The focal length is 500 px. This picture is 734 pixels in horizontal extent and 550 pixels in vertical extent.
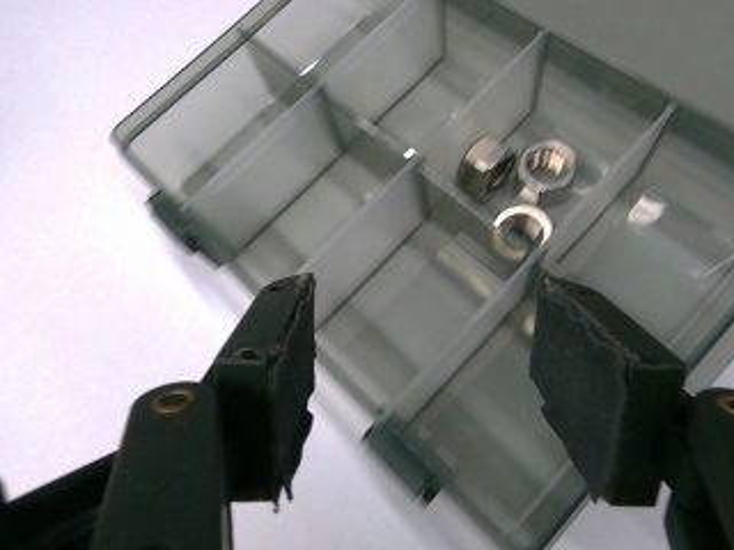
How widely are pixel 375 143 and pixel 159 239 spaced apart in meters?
0.106

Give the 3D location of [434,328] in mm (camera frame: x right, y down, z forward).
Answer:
(25, 20, 182)

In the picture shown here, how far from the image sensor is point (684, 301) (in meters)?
0.165

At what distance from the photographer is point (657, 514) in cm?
14.8

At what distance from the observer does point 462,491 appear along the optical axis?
0.532ft

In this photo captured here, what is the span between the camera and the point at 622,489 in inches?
2.88

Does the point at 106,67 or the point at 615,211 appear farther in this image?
the point at 106,67

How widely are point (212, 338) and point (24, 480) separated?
9.5 centimetres

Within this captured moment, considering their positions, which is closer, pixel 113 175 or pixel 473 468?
pixel 473 468

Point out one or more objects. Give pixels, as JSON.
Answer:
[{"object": "grey see-through compartment box", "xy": [326, 104]}]

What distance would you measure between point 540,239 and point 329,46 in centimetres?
13.6

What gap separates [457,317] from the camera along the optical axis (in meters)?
0.181

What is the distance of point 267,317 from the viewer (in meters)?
0.085

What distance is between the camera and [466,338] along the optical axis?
6.57 inches

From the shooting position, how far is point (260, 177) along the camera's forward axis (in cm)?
18.5

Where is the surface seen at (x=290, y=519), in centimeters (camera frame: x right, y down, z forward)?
(-2.6, 8.4, 17.2)

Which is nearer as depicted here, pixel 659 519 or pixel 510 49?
pixel 659 519
